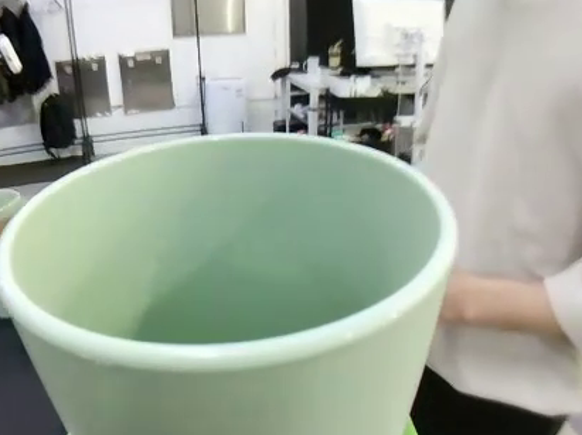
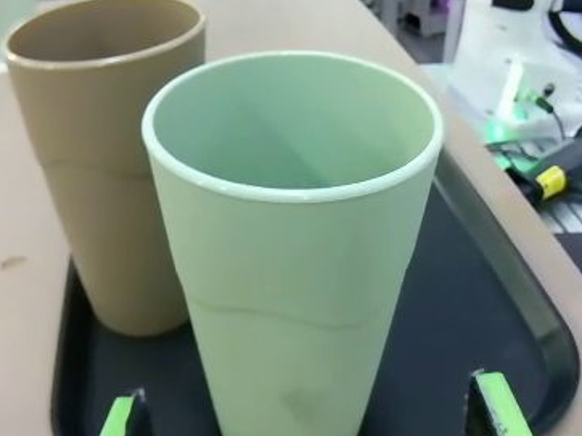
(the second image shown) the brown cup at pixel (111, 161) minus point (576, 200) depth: -0.4 m.
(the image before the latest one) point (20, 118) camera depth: 3.9 m.
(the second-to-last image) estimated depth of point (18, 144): 4.0 m.
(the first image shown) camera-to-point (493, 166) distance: 0.5 m.
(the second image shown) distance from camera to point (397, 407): 0.3 m.
